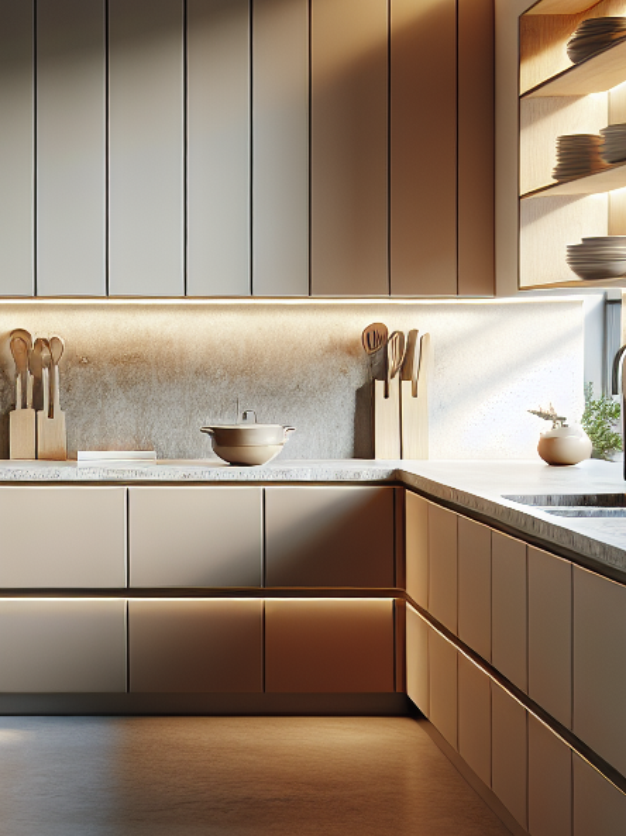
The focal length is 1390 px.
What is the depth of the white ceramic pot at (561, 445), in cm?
507.0
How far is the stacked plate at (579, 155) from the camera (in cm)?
431.2
